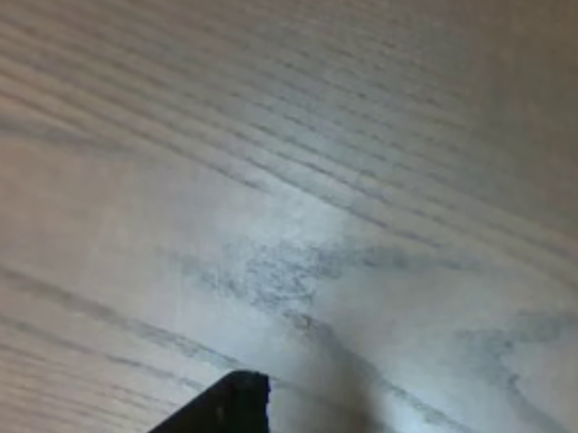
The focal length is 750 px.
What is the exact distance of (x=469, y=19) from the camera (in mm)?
259

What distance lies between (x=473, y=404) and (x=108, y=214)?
0.536 ft

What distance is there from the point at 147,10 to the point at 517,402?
21.1 centimetres

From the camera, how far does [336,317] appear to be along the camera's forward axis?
30.7 centimetres

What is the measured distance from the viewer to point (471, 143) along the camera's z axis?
10.77 inches

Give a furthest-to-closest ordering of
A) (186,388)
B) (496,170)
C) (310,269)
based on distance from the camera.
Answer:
(186,388) → (310,269) → (496,170)

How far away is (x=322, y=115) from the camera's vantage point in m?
0.281

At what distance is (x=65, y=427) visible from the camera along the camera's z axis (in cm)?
34.3

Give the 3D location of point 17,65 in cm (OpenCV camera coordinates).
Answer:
(-9.5, -5.6, 29.5)

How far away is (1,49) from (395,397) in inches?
7.86

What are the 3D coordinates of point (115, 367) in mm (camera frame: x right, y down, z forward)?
(-66, 60, 330)

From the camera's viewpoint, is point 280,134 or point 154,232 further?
point 154,232

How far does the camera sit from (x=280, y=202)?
29.5 centimetres

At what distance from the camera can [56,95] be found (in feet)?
0.970

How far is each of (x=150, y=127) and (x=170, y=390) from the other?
0.110m

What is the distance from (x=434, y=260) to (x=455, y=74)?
0.074 metres

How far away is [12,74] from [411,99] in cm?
14.4

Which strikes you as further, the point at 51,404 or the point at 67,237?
the point at 51,404

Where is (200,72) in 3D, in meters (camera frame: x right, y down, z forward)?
(-0.031, -0.053, 0.283)

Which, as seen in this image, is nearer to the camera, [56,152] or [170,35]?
[170,35]

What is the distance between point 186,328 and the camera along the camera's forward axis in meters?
0.319

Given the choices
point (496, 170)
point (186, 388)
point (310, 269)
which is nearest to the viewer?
point (496, 170)

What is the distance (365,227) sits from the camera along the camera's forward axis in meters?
0.292
